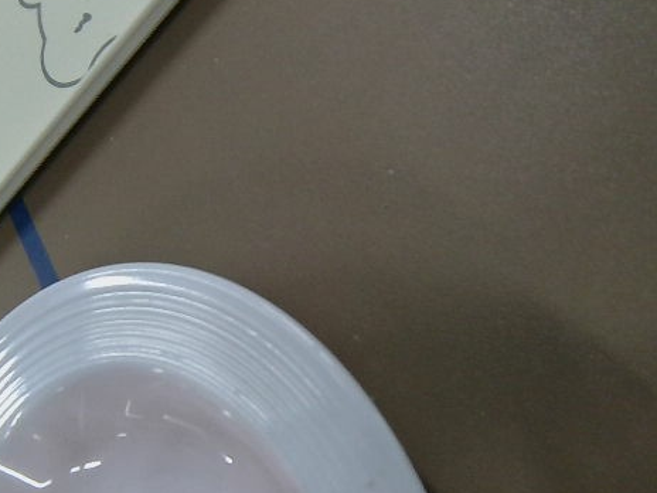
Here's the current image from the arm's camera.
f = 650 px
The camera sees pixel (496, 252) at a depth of 17 centimeters.
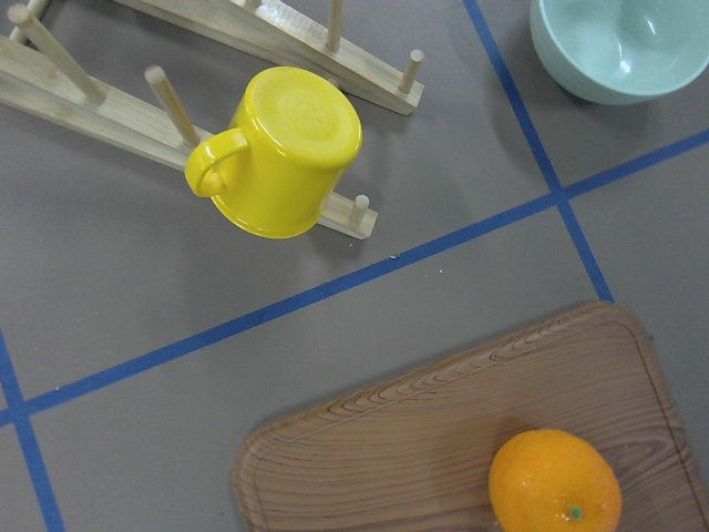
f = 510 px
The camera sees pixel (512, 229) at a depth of 38 centimeters.
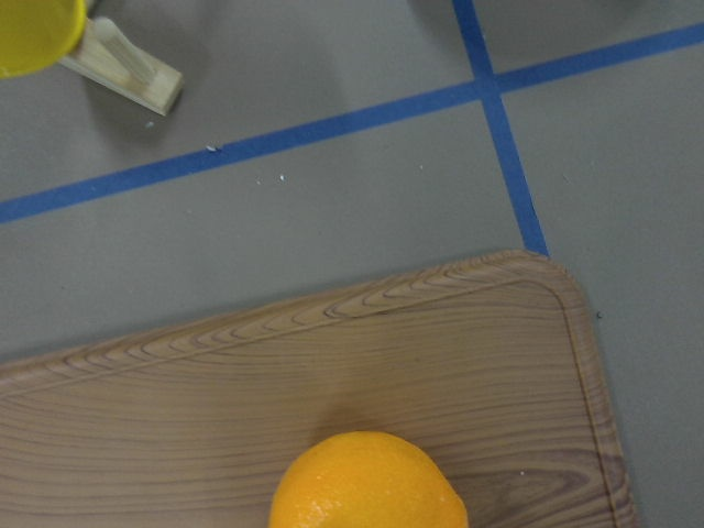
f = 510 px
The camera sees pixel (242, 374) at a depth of 22 centimeters.
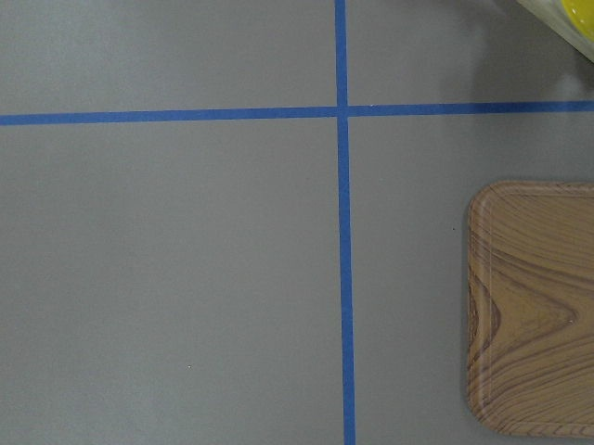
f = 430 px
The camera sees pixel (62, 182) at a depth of 40 centimeters.
